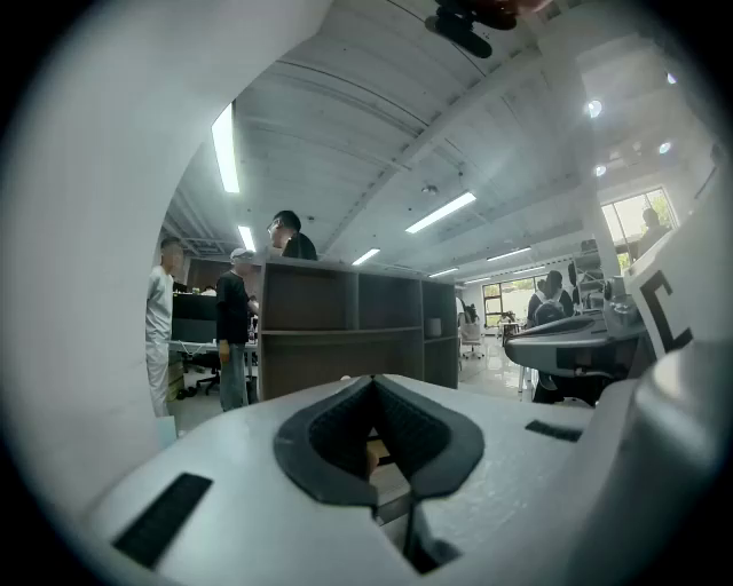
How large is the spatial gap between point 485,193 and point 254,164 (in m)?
3.262

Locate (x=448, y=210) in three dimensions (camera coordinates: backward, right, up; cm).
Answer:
(-206.6, 108.7, 109.0)

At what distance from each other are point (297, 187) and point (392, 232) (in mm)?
2082

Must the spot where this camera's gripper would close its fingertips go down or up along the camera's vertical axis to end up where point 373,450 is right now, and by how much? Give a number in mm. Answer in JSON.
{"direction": "down", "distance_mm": 392}

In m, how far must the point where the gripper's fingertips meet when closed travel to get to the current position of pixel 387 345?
0.711

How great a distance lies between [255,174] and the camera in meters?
1.811

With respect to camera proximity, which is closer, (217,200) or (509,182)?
(509,182)

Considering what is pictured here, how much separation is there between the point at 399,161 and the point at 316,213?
1702 millimetres

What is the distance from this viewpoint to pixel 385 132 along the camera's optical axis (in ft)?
4.594

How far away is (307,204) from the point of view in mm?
2581

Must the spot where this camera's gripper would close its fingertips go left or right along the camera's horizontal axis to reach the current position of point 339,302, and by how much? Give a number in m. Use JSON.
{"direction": "left", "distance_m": 0.121}

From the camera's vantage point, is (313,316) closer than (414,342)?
Yes

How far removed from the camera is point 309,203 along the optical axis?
8.421ft

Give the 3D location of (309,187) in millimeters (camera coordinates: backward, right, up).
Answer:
(-2201, -820, 1501)

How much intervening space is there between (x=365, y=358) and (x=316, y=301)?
32.9cm

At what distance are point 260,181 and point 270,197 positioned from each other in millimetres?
372

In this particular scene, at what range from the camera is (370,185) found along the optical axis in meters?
2.244

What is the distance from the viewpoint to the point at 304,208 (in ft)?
8.815

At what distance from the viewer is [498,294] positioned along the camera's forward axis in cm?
401.1

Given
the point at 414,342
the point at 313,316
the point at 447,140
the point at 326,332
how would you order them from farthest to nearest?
the point at 447,140, the point at 414,342, the point at 313,316, the point at 326,332

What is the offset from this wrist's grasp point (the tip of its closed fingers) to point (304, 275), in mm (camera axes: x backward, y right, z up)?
(-528, -248, 115)

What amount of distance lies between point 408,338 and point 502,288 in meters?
4.919

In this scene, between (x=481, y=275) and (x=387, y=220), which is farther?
(x=481, y=275)

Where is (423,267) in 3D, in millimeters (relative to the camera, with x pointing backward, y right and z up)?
(-4734, 1588, 684)

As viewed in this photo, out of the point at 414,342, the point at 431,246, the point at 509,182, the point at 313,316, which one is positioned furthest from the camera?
the point at 431,246

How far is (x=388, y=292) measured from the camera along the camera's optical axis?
32.52 inches

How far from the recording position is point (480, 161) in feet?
5.298
